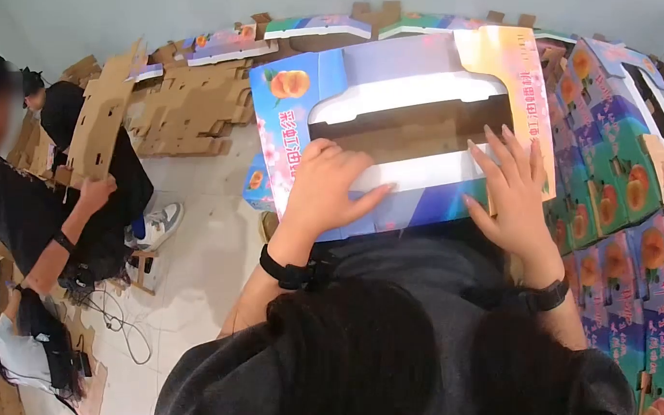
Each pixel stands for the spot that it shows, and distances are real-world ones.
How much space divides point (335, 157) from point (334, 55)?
12.6 centimetres

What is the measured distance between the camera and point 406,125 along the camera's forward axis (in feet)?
1.411

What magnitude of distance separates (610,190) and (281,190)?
1.942 ft

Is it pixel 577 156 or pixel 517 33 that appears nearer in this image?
pixel 517 33

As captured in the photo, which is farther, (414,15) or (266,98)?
(414,15)

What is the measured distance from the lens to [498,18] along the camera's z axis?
0.923m

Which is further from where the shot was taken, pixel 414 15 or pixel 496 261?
pixel 414 15

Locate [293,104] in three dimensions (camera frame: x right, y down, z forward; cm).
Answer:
(-5.0, -12.7, 35.4)

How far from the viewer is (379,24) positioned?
3.581 feet

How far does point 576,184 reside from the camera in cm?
49.5

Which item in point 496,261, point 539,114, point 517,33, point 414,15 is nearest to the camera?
point 517,33

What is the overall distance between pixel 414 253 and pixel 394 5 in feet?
3.605

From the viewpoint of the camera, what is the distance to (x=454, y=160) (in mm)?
355

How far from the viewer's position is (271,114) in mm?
364

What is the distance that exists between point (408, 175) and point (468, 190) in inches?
3.30

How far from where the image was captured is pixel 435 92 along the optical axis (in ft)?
1.086

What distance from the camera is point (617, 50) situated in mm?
339

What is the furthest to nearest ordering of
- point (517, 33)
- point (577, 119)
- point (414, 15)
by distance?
point (414, 15)
point (577, 119)
point (517, 33)

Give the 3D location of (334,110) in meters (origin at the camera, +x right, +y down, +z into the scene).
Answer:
(0.002, -0.119, 0.354)

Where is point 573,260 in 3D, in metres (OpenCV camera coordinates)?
(0.541, 0.133, 0.502)

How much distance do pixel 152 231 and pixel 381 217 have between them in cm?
105.8

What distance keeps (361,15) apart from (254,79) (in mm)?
998

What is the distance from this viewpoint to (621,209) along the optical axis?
1.112 ft
